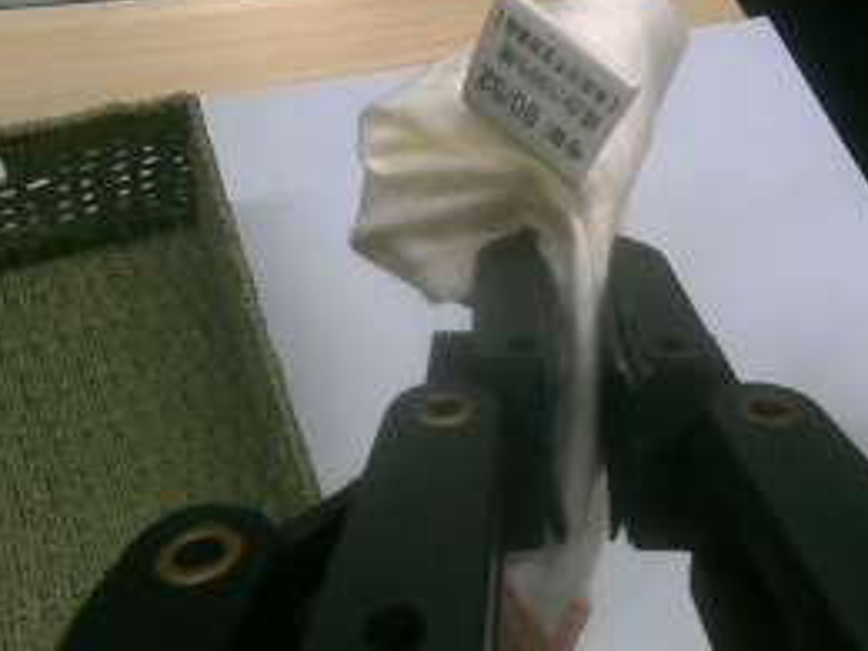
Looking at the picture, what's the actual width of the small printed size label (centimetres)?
2 centimetres
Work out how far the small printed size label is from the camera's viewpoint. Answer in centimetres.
9 centimetres
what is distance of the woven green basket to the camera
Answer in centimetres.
37 centimetres
